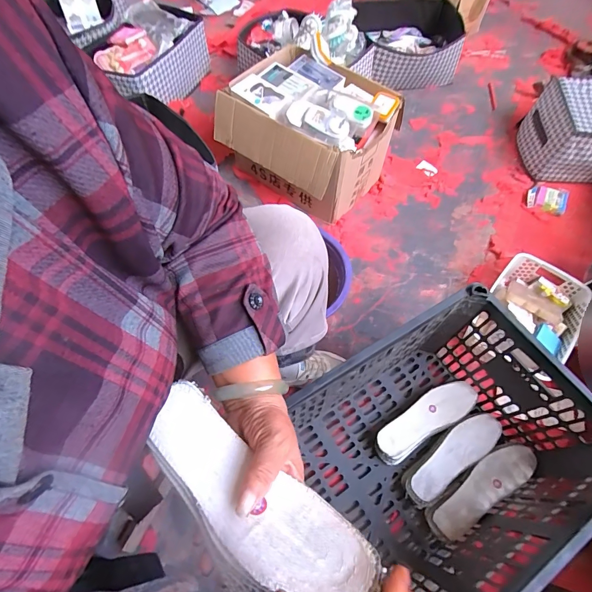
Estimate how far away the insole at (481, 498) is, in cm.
65.9
